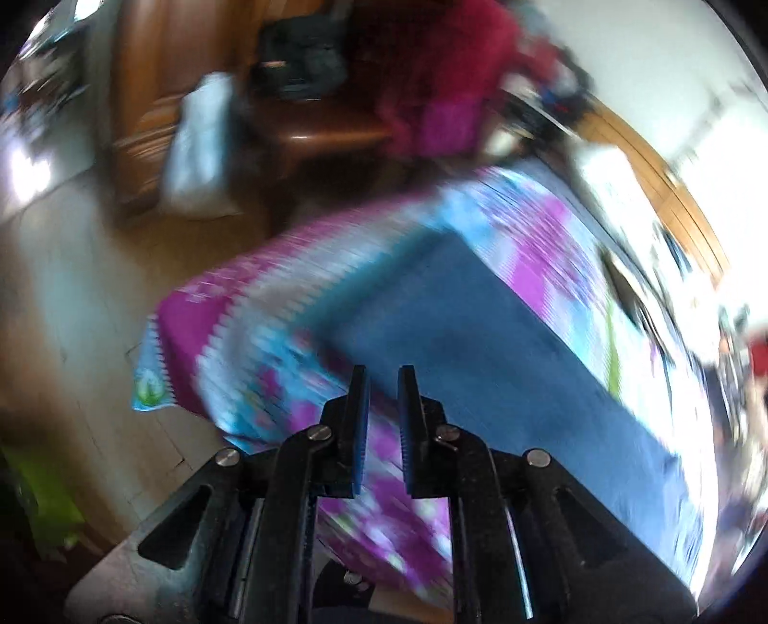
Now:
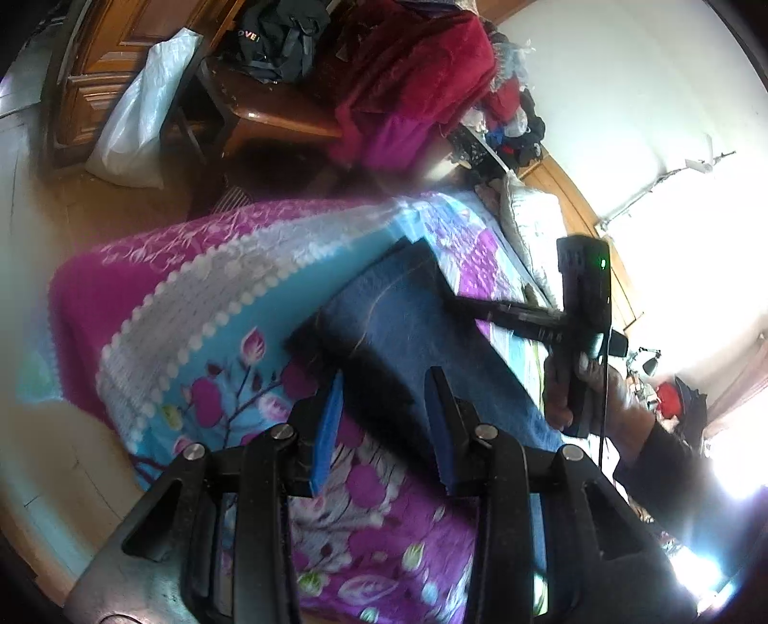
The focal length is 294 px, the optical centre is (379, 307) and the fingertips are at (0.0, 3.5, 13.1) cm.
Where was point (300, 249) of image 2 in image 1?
[342, 262]
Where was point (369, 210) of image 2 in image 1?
[414, 210]
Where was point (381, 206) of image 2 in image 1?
[428, 202]
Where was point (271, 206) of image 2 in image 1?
[319, 226]
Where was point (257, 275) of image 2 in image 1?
[306, 290]
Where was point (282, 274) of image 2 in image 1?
[326, 286]
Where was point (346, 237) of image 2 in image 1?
[387, 242]
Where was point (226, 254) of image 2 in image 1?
[279, 276]
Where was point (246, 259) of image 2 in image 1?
[296, 279]
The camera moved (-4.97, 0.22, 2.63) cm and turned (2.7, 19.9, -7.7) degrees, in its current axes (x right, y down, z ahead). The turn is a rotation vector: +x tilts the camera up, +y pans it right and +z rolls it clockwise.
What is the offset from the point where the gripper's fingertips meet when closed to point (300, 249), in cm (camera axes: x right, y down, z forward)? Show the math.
Match in image 1: (342, 262)
Lens distortion: small
With the camera's turn undone = (342, 262) rotated by (-2.7, -19.9, 7.7) degrees = (236, 260)
Disparity in x = 236 - 300 = -64 px
Pixels from centre = 236 - 379 = -143 px
Depth = (focal length * move right - pixels from centre * move ahead) / disparity = (294 * (-4.97) - (-143) * 2.63) / (-64) = (-1461.18 - (-376.09)) / (-64) = -1085.09 / (-64) = 17.0 cm
Right of the camera ≈ -4.7 cm
Down from the camera ≈ -3.5 cm
Offset = (right, down, depth) - fingertips = (-4.7, -3.5, 17.0) - (0.0, 3.5, 13.1) = (-4.7, -7.0, 3.9) cm
Between the fingers? no
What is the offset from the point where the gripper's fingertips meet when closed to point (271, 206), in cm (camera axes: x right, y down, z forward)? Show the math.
Match in image 1: (319, 226)
Lens distortion: too large to triangulate
Depth ≈ 20.3 cm
Right of the camera ≈ -8.2 cm
Down from the camera ≈ -7.7 cm
Offset = (right, down, depth) - fingertips = (-8.2, -7.7, 20.3) - (0.0, 3.5, 13.1) = (-8.2, -11.2, 7.2) cm
Between the fingers? no
